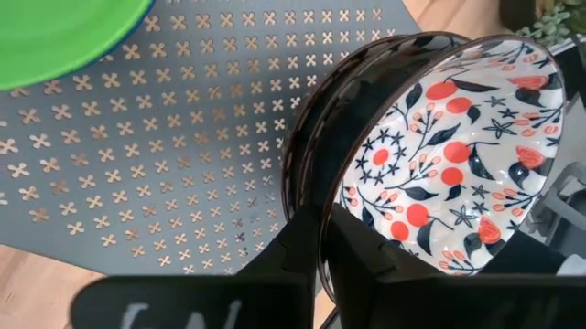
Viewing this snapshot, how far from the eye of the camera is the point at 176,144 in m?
0.153

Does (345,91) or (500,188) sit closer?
(345,91)

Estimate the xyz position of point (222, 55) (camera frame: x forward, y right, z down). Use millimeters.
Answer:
(146, -36, -56)

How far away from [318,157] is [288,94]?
7.7 centimetres

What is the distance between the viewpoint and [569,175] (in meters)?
1.429

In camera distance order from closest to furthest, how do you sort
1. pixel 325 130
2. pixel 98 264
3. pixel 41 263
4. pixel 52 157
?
pixel 325 130
pixel 52 157
pixel 98 264
pixel 41 263

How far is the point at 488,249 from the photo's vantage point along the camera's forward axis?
146 mm

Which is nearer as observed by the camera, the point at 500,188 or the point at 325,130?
the point at 325,130

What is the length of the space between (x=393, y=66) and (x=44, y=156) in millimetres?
152

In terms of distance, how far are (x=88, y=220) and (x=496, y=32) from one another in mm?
538

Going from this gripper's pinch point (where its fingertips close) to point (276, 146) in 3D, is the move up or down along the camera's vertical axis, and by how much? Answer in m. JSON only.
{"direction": "up", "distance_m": 0.031}

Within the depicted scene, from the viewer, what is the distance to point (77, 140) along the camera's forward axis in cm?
13.5

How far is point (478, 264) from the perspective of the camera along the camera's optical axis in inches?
5.73

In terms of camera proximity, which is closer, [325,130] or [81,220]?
[325,130]

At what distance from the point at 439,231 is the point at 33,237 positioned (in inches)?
7.92

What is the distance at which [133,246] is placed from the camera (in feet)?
0.525

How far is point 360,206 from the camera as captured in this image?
0.482ft

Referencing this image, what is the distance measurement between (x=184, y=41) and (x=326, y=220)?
108mm

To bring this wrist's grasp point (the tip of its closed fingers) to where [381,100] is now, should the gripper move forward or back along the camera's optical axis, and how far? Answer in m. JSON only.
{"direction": "back", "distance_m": 0.020}

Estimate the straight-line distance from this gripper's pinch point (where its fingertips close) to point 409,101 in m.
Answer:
0.071

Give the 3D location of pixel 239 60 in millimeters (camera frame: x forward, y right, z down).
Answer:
(150, -29, -54)

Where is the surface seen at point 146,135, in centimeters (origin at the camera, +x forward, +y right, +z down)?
(14.6, -7.4, -1.6)

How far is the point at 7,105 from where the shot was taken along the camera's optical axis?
0.397ft

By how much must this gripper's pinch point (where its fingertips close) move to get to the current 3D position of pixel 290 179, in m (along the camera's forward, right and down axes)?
(0.008, -0.012, -0.014)

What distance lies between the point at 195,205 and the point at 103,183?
0.046 m

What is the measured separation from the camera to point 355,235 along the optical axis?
0.078 meters

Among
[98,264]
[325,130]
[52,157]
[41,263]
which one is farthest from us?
[41,263]
